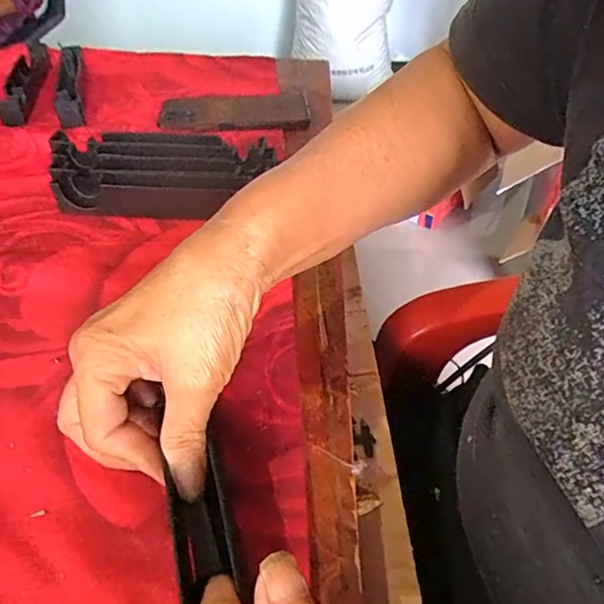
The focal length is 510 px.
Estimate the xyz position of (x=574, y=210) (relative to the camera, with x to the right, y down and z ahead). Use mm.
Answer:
(107, -36, 201)

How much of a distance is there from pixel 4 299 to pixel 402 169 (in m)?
0.278

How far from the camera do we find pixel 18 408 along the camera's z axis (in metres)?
0.291

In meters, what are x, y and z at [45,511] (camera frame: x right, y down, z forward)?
(-0.124, 0.101, 0.249)

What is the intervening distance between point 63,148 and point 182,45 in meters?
2.432

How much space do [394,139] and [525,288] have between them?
0.384ft

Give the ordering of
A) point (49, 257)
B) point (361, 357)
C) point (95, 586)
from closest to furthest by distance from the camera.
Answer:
point (95, 586)
point (361, 357)
point (49, 257)

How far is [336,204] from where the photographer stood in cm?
27.4

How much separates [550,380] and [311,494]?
12.8 cm

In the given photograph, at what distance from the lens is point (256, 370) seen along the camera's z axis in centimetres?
30.9

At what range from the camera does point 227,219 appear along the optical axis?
0.246m

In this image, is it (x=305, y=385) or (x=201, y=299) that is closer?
(x=201, y=299)

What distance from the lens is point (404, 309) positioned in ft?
1.240

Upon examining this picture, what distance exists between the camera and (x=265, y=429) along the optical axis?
28.2cm

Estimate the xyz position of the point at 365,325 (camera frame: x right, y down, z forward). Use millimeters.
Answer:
(45, 16, 365)

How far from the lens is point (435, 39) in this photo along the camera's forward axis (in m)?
1.817

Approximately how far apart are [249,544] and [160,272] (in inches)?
5.12

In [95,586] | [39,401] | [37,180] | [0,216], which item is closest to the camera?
[95,586]

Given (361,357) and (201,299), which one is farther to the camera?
(361,357)

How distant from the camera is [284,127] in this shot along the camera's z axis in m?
0.541

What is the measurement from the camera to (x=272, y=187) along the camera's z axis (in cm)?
25.6

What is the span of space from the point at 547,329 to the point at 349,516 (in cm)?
12.7

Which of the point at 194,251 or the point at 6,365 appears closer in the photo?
the point at 194,251
